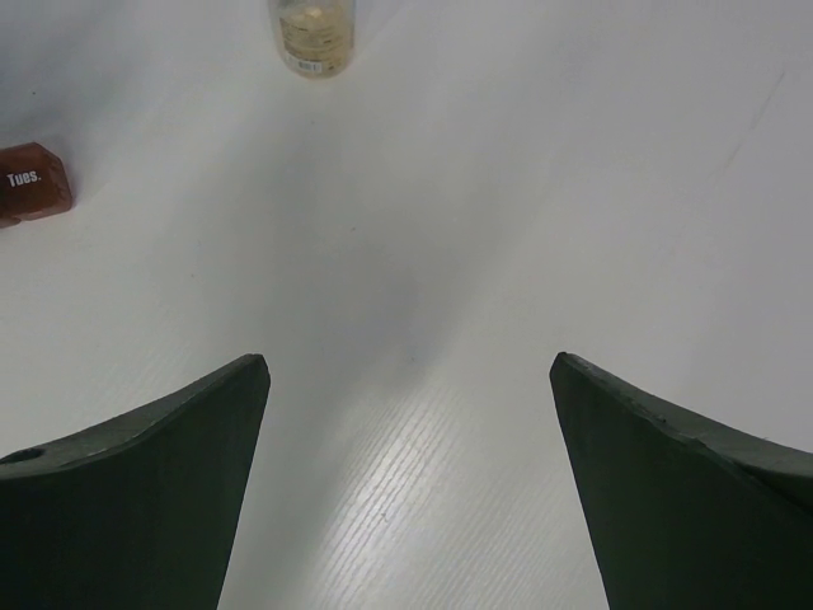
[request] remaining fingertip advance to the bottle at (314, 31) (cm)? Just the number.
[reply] 21.3
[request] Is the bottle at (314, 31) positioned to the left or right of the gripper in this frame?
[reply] left
